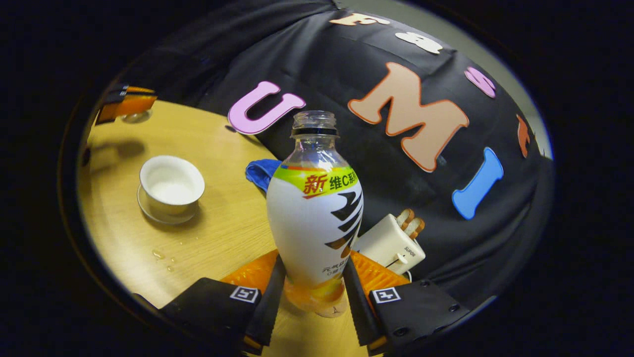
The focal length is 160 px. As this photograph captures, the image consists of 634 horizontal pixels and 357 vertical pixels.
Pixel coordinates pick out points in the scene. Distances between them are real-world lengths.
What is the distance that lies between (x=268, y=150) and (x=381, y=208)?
52.5cm

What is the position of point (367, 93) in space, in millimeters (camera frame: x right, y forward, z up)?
(179, 466, 359)

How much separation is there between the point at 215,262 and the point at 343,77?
70.7 centimetres

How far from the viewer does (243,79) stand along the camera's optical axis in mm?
640

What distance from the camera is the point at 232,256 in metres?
0.172

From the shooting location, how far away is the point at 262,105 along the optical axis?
63.4cm

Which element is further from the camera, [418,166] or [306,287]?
[418,166]

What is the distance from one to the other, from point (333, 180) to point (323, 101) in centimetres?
57.4

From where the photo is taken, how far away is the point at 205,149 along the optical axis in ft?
1.099

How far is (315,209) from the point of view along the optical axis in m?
0.073

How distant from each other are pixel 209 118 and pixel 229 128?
115 millimetres

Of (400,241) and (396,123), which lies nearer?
(400,241)

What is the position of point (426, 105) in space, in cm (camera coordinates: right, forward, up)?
(38.7, 40.1, 30.5)

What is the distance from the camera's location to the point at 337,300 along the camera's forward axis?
0.338 feet

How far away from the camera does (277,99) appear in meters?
0.614

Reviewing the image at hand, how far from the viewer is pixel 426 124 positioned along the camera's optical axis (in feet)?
1.360

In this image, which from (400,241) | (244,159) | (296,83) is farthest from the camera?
(296,83)

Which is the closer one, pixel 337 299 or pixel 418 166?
pixel 337 299

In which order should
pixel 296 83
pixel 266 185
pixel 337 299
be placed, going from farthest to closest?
pixel 296 83 → pixel 266 185 → pixel 337 299

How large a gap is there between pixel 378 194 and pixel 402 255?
0.892ft

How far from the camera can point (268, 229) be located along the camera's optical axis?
0.886 ft

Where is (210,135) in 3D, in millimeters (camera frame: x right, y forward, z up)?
(-346, 409, 170)

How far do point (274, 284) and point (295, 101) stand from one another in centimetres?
66.8
